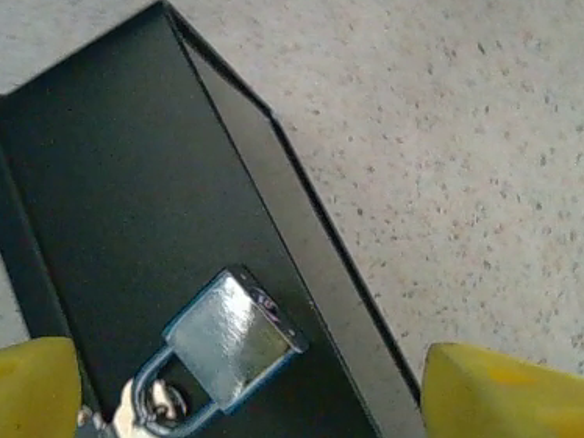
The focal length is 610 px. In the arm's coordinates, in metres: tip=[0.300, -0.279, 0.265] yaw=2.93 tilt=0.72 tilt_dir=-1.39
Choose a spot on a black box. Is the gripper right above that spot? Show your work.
Black box: at (135, 173)
Going straight down, the gripper lands at: (337, 329)
Offset right in the picture ~ -0.062 m
Offset up in the picture ~ 0.044 m
Picture right, in the arm's axes = (cos(yaw), sin(yaw)) = (cos(2.93), sin(2.93)) = (-0.978, 0.210)
Picture up, in the arm's axes = (-sin(yaw), cos(yaw)) = (-0.210, -0.978)
Move = offset right * picture right + offset up * picture up = -0.062 * (-0.978, 0.210) + 0.044 * (-0.210, -0.978) = (0.051, -0.056) m
New position = tip + move = (0.300, -0.279) + (0.051, -0.056) = (0.351, -0.335) m
Distance to move = sqrt(0.051**2 + (-0.056)**2) = 0.076 m
Lined up (within 0.02 m)? 0.076 >= 0.02, so no
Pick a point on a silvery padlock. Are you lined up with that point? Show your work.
Silvery padlock: at (231, 337)
Going straight down, the gripper lands at: (337, 329)
Offset right in the picture ~ -0.025 m
Offset up in the picture ~ -0.002 m
Picture right, in the arm's axes = (cos(yaw), sin(yaw)) = (cos(2.93), sin(2.93)) = (-0.978, 0.210)
Picture up, in the arm's axes = (-sin(yaw), cos(yaw)) = (-0.210, -0.978)
Move = offset right * picture right + offset up * picture up = -0.025 * (-0.978, 0.210) + (-0.002) * (-0.210, -0.978) = (0.025, -0.003) m
New position = tip + move = (0.300, -0.279) + (0.025, -0.003) = (0.325, -0.282) m
Distance to move = sqrt(0.025**2 + (-0.003)**2) = 0.025 m
Lined up (within 0.02 m)? 0.025 >= 0.02, so no
